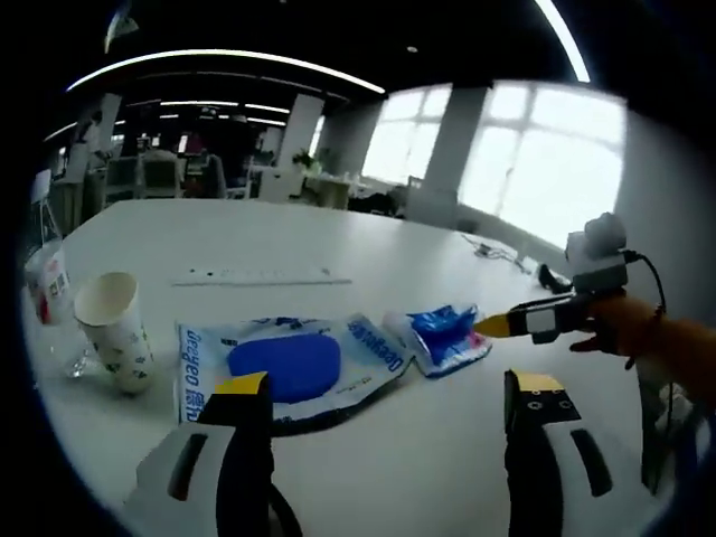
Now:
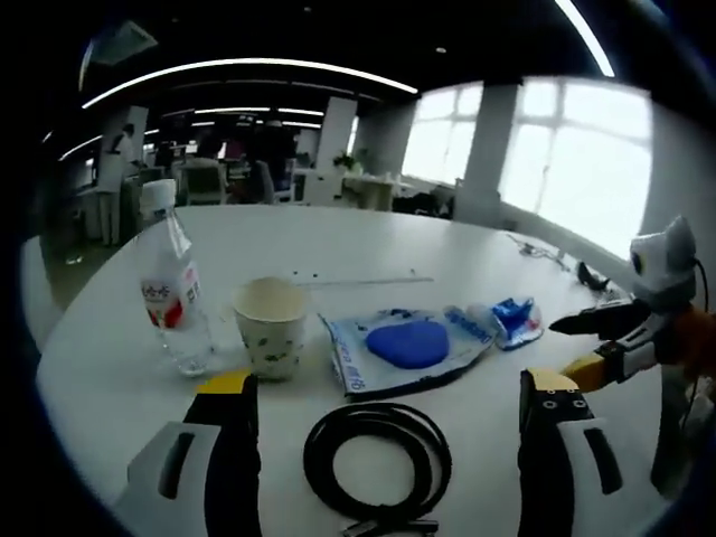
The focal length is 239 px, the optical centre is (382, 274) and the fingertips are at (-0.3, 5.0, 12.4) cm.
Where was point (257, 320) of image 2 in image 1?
[82, 319]
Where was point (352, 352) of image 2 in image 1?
[205, 373]
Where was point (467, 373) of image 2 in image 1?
[359, 413]
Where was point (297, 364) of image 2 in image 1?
[144, 378]
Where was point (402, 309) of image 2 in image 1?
[292, 318]
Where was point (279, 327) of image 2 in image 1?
[102, 331]
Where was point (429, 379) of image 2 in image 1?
[289, 422]
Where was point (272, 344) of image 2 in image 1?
[103, 351]
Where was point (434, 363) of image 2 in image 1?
[312, 396]
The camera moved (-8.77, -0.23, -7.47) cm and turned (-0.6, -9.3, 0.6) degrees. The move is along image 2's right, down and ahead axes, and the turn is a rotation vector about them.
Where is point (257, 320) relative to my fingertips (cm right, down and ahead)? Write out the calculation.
In image 1: (82, 319)
Lens distortion: too large to triangulate
Depth by eye ≈ 15.3 cm
Right of the camera ≈ -9.0 cm
Down from the camera ≈ 3.3 cm
From the fingertips = (right, down, depth) − fingertips = (-9.0, 3.3, 15.3) − (-0.3, 5.0, 12.4) = (-8.7, -1.7, 2.9) cm
Between the fingers? no
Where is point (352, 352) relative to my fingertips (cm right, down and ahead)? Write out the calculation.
In image 1: (205, 373)
Lens distortion: too large to triangulate
Depth by eye ≈ 23.9 cm
Right of the camera ≈ -3.1 cm
Down from the camera ≈ 8.2 cm
From the fingertips = (right, down, depth) − fingertips = (-3.1, 8.2, 23.9) − (-0.3, 5.0, 12.4) = (-2.8, 3.2, 11.5) cm
Between the fingers? no
